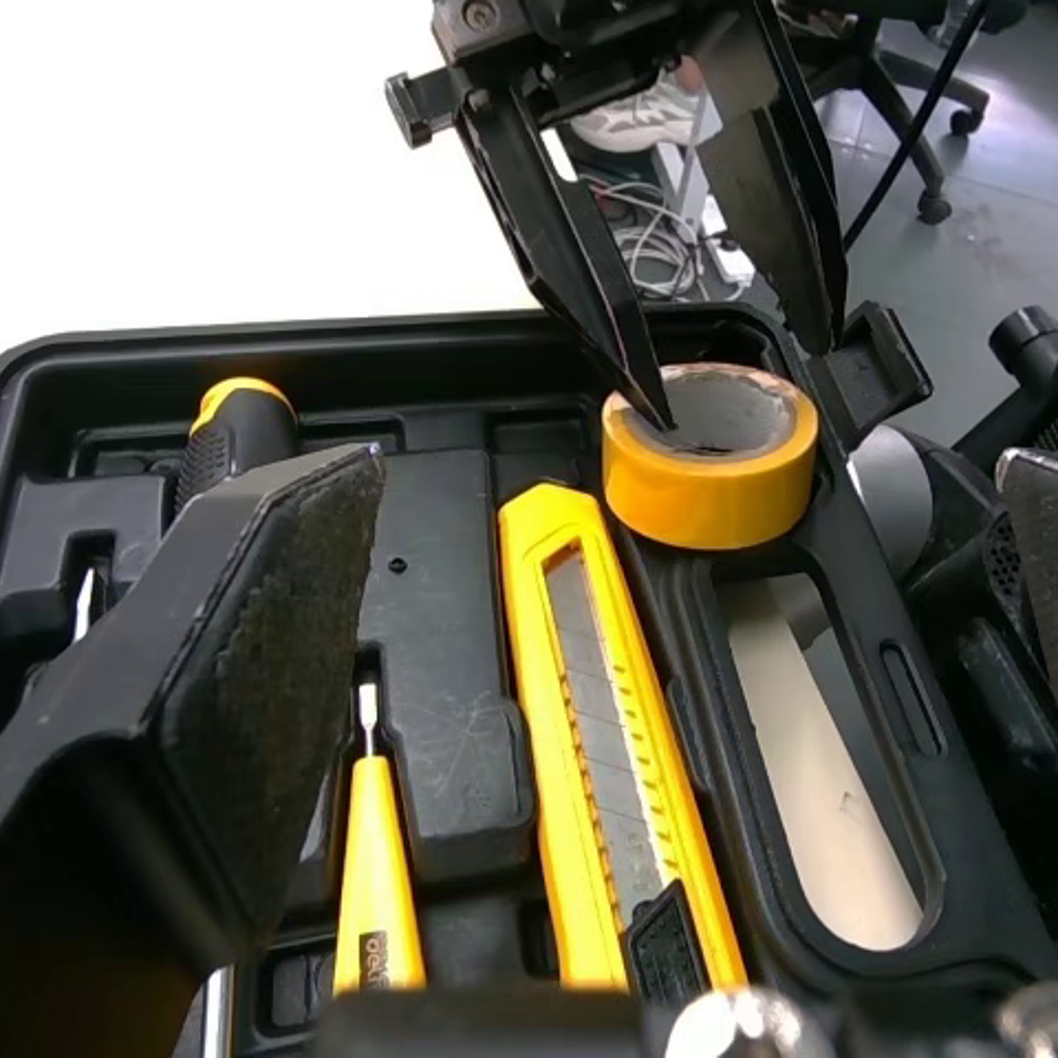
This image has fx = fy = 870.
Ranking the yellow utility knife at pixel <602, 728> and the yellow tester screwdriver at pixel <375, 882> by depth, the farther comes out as the yellow utility knife.
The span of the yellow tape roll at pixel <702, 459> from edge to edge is two inches.
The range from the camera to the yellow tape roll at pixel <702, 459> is eight inches.
